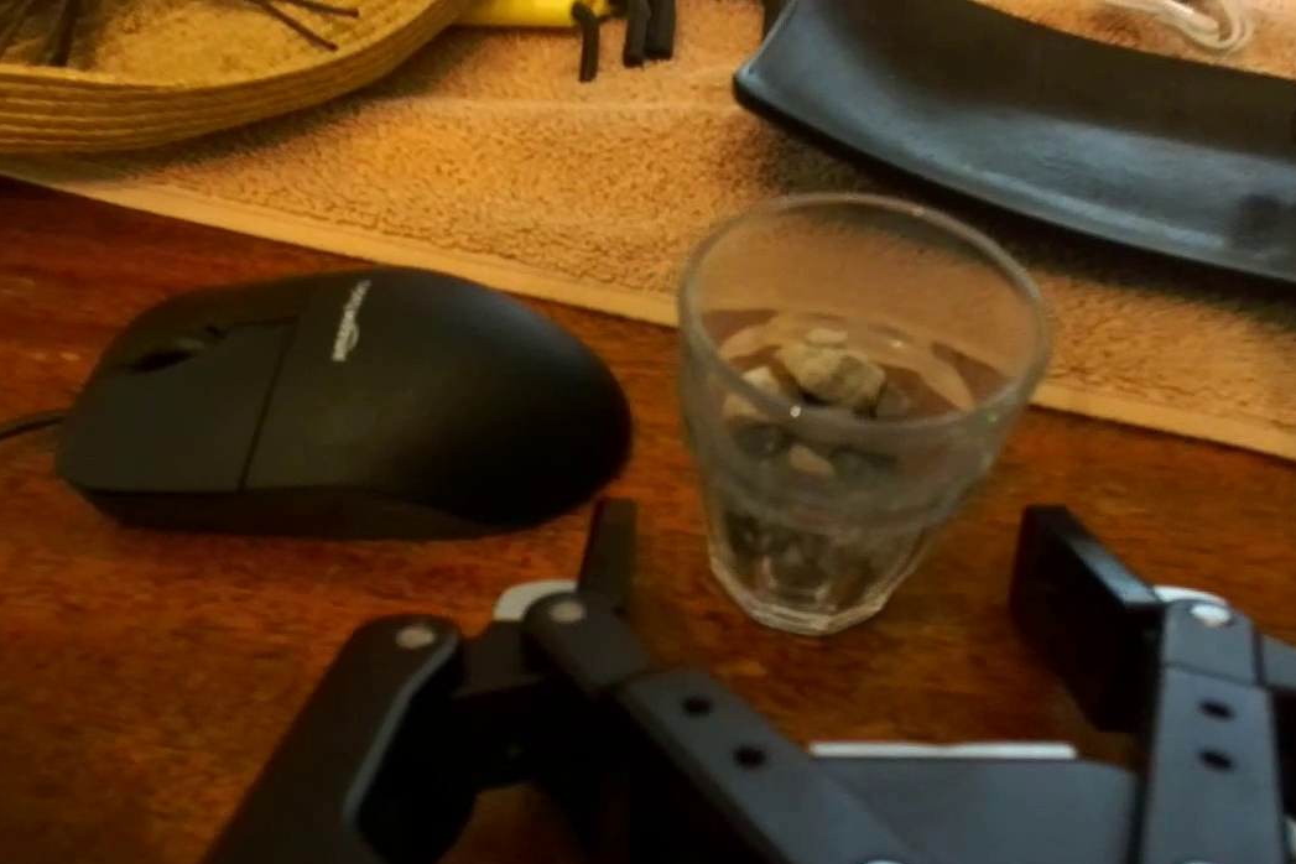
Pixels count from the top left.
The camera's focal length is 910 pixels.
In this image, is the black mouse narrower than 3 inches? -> yes
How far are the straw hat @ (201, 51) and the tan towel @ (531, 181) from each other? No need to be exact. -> approximately 4 inches
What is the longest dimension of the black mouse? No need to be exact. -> approximately 4 inches
